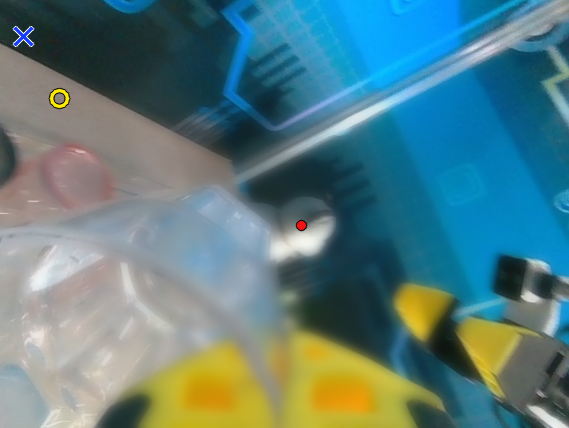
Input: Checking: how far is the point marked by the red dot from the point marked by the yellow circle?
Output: They're about 0.456 m apart.
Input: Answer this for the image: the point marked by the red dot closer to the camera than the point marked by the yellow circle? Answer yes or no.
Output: no
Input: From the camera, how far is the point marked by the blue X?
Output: It's about 0.500 m away.
